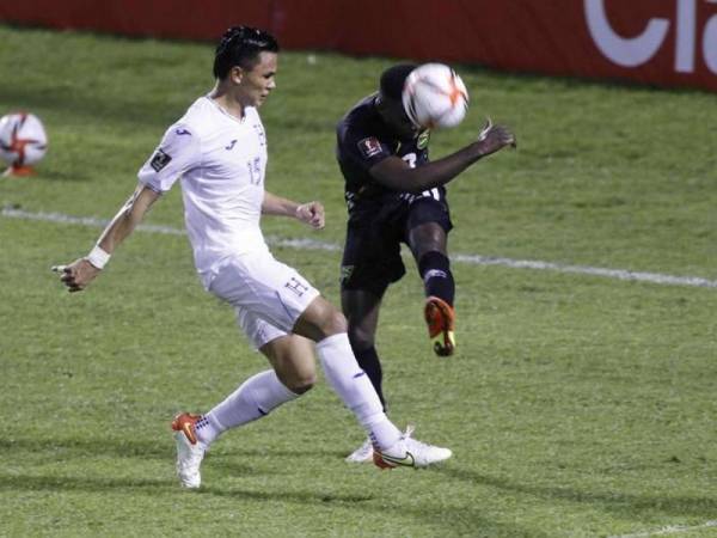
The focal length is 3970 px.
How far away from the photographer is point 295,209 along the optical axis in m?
18.5

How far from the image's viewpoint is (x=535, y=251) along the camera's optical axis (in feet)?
98.1

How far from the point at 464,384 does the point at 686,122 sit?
49.0 ft

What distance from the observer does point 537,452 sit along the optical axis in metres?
19.2

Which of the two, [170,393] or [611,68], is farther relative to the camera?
[611,68]

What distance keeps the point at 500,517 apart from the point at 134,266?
1245 cm

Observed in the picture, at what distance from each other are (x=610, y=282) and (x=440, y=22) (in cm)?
1260

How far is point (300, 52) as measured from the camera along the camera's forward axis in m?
43.0

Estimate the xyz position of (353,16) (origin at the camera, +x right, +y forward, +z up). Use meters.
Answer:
(-0.06, 41.75, 2.66)

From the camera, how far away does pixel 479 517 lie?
1687 cm

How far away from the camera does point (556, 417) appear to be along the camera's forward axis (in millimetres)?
20594

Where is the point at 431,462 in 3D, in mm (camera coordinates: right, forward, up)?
(344, 18578, -904)

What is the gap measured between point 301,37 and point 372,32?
4.71 ft

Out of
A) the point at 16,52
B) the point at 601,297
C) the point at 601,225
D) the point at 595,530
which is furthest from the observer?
the point at 16,52

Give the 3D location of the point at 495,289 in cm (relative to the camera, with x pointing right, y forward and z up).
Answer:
(94, 2734, -14)

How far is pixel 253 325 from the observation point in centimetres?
1767

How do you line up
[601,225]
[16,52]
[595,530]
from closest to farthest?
1. [595,530]
2. [601,225]
3. [16,52]

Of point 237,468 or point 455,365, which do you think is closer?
point 237,468

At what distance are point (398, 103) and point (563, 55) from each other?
66.7 ft

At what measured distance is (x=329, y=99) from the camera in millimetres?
40437

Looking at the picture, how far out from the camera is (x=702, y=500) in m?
17.3

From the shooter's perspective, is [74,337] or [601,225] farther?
[601,225]

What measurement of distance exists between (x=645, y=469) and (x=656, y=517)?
5.56 ft
